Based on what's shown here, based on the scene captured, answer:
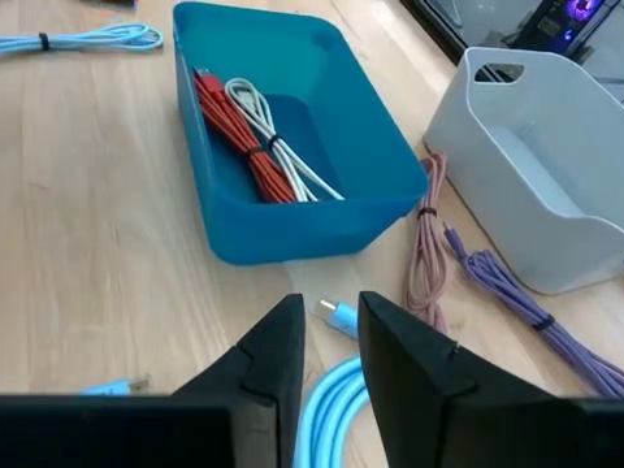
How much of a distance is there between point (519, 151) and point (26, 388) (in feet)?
1.439

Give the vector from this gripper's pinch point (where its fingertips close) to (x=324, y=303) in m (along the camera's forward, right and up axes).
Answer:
(0.143, 0.002, -0.023)

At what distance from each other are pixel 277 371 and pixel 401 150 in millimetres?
221

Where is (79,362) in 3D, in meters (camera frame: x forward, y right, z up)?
(0.194, -0.112, -0.061)

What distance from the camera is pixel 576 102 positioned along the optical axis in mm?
386

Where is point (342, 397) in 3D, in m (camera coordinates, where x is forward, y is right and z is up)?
(0.210, 0.015, -0.082)

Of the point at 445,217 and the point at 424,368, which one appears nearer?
the point at 424,368

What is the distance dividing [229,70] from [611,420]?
0.346 m

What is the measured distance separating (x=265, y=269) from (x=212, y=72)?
0.573 feet

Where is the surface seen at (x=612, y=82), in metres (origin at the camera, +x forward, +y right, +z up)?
(2.872, 1.993, 1.006)

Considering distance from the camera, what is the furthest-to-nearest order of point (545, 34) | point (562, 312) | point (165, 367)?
point (545, 34) > point (562, 312) > point (165, 367)

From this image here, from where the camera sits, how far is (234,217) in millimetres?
210

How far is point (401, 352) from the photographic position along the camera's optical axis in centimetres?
7.5

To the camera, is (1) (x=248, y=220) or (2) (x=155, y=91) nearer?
(1) (x=248, y=220)

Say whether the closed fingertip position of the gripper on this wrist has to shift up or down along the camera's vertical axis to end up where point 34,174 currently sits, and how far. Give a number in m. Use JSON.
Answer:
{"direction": "up", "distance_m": 0.055}

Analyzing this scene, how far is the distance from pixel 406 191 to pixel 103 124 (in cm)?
21.2

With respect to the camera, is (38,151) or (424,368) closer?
(424,368)

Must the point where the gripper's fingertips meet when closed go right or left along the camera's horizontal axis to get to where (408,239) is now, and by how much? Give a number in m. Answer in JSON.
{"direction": "right", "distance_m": 0.065}

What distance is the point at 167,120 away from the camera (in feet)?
1.010

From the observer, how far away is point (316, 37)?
333 mm

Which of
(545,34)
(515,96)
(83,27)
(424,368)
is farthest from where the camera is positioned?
(545,34)

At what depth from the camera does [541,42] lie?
2255 mm

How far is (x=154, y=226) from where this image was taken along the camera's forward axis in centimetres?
25.0

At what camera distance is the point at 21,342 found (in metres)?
0.191

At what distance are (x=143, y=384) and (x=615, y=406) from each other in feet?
0.664

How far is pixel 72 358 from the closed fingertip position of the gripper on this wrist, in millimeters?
152

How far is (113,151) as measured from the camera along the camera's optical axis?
27.5cm
